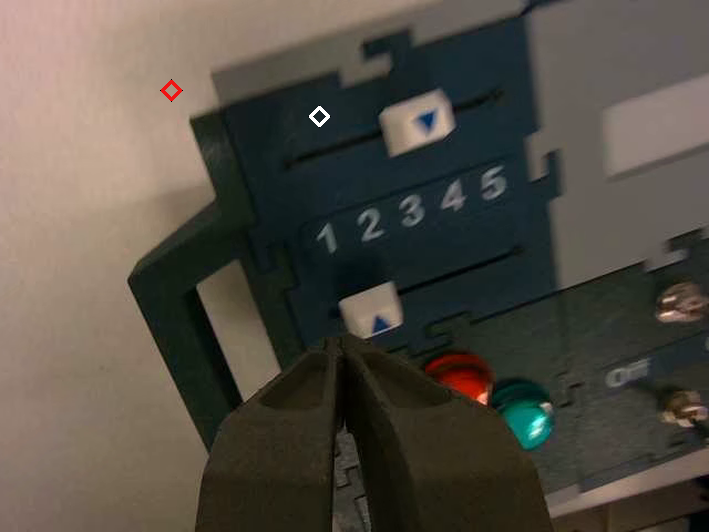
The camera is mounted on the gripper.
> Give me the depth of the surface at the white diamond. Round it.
Somewhere near 15 cm.
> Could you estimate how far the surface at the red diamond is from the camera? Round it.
About 21 cm from the camera.
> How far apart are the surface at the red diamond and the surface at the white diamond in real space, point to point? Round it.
approx 10 cm
